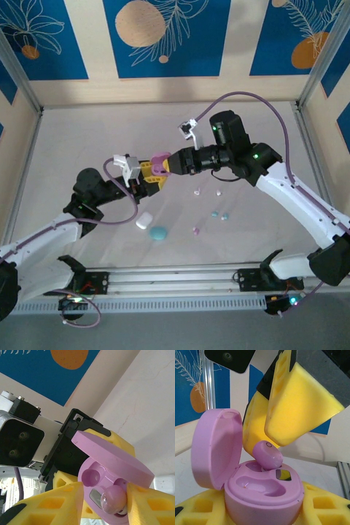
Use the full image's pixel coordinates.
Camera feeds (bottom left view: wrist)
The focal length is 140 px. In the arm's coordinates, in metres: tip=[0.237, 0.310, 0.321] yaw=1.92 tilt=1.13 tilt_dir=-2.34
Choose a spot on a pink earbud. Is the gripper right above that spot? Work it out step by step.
Pink earbud: pixel (114, 499)
Spot straight below the gripper: (105, 488)
Gap right in the image ≈ 0.010 m
Gap up in the image ≈ -0.007 m
Image right, in the arm's axes = (cos(yaw), sin(yaw)) = (cos(1.92), sin(1.92)) = (-0.342, 0.940)
Image up, in the arm's axes = (-sin(yaw), cos(yaw)) = (-0.940, -0.342)
Move = gap right * image right + gap up * image up = 0.010 * (-0.342, 0.940) + (-0.007) * (-0.940, -0.342) = (0.003, 0.012) m
Target = tip + move = (0.237, 0.310) + (0.003, 0.012) = (0.240, 0.322) m
Distance to move = sqrt(0.003^2 + 0.012^2) = 0.012 m
Lined up (within 0.02 m)? 0.012 < 0.02, so yes
